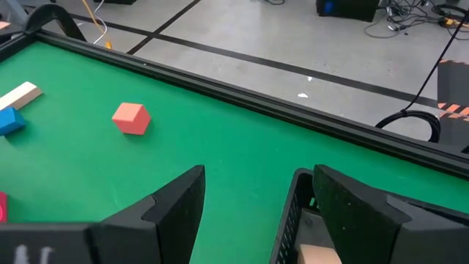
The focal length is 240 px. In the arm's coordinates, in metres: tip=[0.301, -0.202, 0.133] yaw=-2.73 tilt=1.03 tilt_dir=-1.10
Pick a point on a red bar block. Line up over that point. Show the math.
Red bar block: at (4, 210)
Spot straight below the gripper: (263, 246)
Offset right in the picture ≈ -0.282 m
Offset up in the picture ≈ 0.041 m
Picture right, in the arm's axes = (cos(yaw), sin(yaw)) = (cos(-2.73), sin(-2.73)) = (-0.916, -0.400)
Picture up, in the arm's axes = (-sin(yaw), cos(yaw)) = (0.400, -0.916)
Move = offset right · picture right + offset up · picture up = -0.282 · (-0.916, -0.400) + 0.041 · (0.400, -0.916) = (0.275, 0.075) m
Goal = tip + move = (0.301, -0.202) + (0.275, 0.075) = (0.576, -0.127) m
Distance to move = √(0.275² + 0.075²) = 0.285 m
Already lined up (within 0.02 m)? 0.285 ≥ 0.02, so no
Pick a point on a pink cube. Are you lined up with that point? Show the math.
Pink cube: at (130, 117)
Spot straight below the gripper: (263, 246)
Offset right in the picture ≈ -0.152 m
Offset up in the picture ≈ 0.143 m
Picture right, in the arm's axes = (cos(yaw), sin(yaw)) = (cos(-2.73), sin(-2.73)) = (-0.916, -0.400)
Picture up, in the arm's axes = (-sin(yaw), cos(yaw)) = (0.400, -0.916)
Move = offset right · picture right + offset up · picture up = -0.152 · (-0.916, -0.400) + 0.143 · (0.400, -0.916) = (0.196, -0.070) m
Goal = tip + move = (0.301, -0.202) + (0.196, -0.070) = (0.497, -0.272) m
Distance to move = √(0.196² + (-0.070)²) = 0.208 m
Lined up (within 0.02 m)? 0.208 ≥ 0.02, so no
